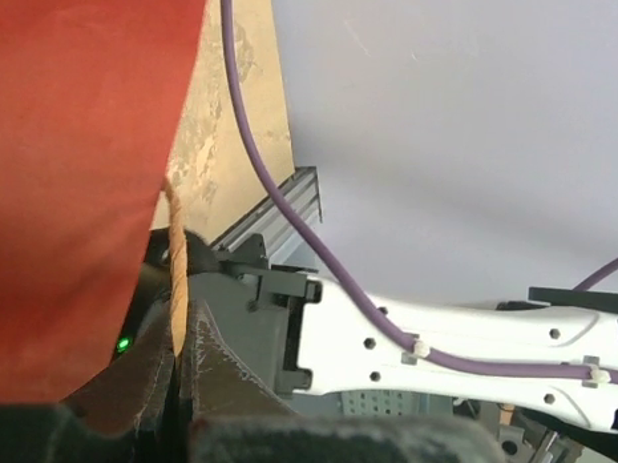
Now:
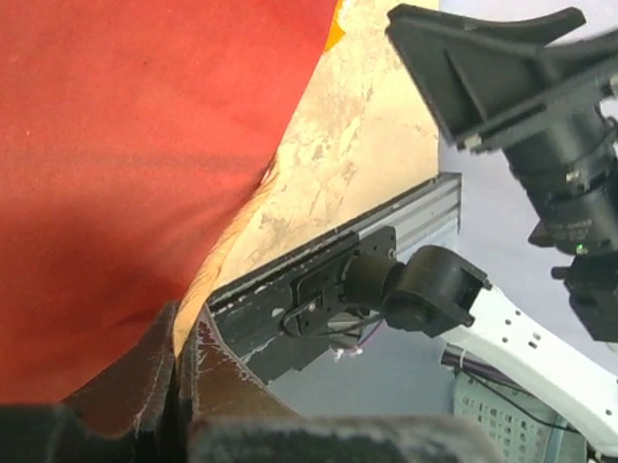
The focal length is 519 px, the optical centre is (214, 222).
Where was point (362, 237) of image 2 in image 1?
[232, 250]
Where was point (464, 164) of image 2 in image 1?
[318, 156]
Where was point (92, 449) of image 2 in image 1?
on the gripper
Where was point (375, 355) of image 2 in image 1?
hidden
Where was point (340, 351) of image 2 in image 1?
hidden
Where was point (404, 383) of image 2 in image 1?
hidden
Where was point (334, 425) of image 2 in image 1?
on the gripper
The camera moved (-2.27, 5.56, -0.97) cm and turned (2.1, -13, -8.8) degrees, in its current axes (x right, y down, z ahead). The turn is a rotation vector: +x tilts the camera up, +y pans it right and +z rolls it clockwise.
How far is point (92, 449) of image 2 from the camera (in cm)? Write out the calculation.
Same point in image 1: it moves with the camera, so can't triangulate
Estimated depth ≈ 4.3 cm
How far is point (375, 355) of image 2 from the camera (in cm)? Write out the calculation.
Same point in image 1: hidden, so can't triangulate
Estimated depth ≈ 71.5 cm
